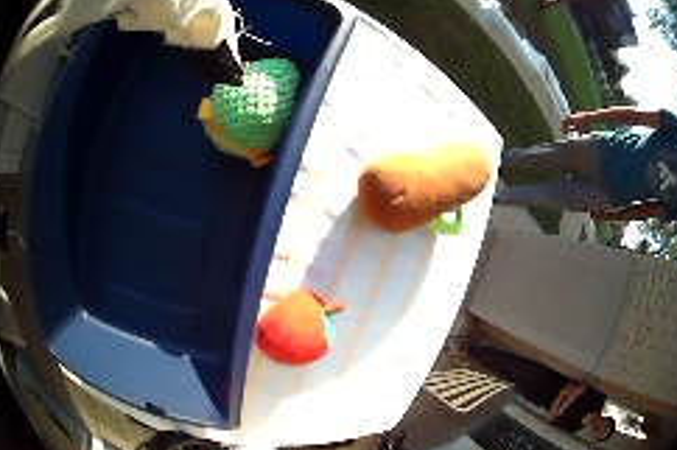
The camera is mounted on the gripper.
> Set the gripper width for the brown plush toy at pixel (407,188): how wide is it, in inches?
2.7
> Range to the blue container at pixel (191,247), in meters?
0.179
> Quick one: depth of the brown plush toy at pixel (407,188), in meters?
0.198
